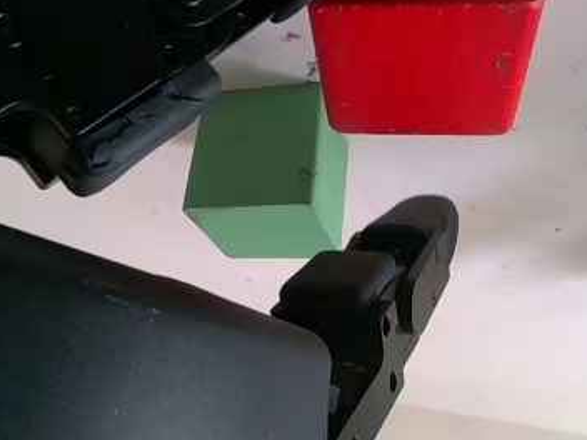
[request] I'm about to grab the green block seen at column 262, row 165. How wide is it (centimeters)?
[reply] 6.0 cm
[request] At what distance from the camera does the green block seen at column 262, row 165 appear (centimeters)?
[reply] 21.9 cm
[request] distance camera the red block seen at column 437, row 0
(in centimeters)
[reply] 12.7 cm
